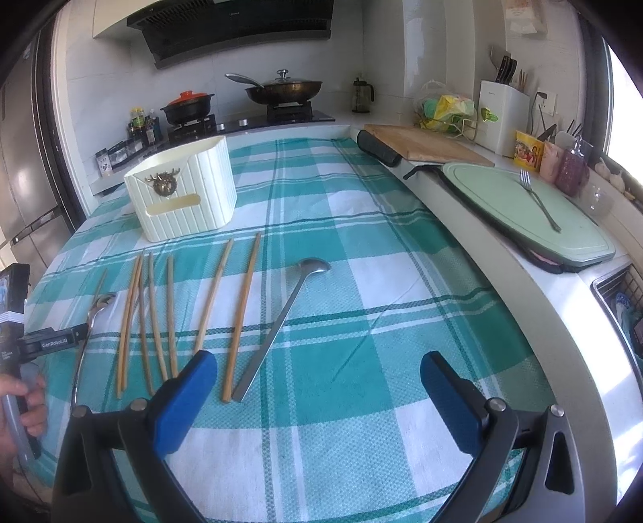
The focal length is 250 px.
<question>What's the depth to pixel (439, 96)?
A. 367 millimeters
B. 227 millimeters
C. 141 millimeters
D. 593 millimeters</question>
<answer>D</answer>
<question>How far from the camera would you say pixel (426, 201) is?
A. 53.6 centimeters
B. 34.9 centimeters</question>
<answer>B</answer>
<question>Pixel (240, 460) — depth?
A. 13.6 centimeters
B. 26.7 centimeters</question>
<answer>A</answer>
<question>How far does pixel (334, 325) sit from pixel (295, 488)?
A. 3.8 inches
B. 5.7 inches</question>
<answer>B</answer>
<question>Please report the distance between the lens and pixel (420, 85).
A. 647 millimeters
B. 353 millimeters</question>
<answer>A</answer>
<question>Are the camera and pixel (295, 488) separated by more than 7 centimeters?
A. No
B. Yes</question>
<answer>B</answer>
